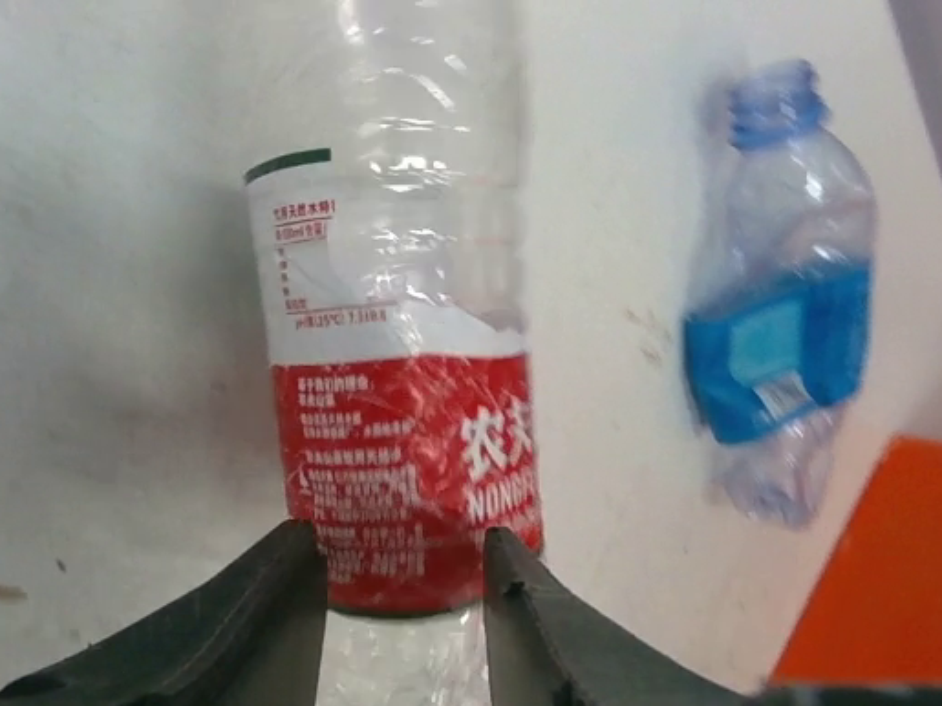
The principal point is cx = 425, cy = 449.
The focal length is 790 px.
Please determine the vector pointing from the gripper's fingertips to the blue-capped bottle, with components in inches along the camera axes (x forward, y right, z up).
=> (7.1, 6.0, 2.6)
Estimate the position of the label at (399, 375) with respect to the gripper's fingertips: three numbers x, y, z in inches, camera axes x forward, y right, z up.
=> (-0.4, 0.0, 1.2)
